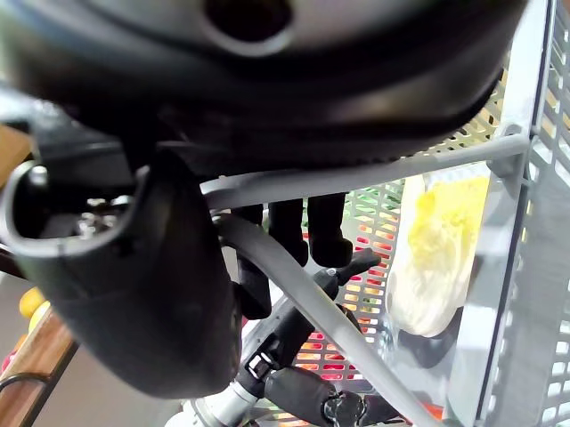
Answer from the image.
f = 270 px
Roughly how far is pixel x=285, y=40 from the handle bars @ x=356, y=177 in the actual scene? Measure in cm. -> 5.0 centimeters.
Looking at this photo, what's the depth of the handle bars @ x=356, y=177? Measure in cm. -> 8.3 centimeters.
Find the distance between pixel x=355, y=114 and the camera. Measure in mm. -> 54 millimeters.
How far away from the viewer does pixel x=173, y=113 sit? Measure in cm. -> 4.6 centimeters.
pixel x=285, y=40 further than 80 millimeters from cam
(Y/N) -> N.
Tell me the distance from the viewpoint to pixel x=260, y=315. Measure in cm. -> 10.3 centimeters.
